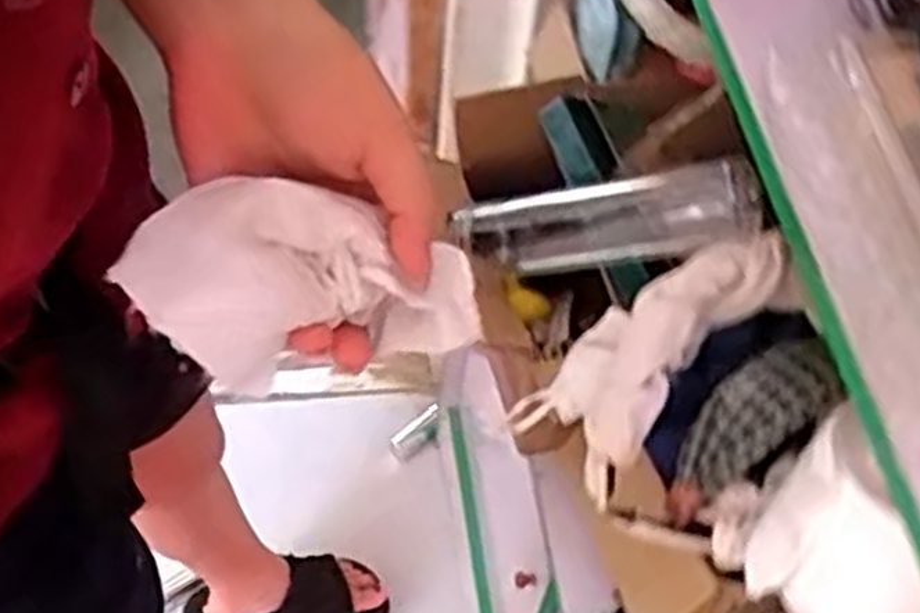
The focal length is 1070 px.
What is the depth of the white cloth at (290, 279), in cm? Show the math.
Edge pixels: (145, 318), (463, 251)
Actual size ≈ 11.3 cm
Apparent size = √((463 − 145)² + (318 − 251)²) = 325 px
Depth = focal length × actual size / apparent size = 1070 × 11.3 / 325 = 37.2 cm
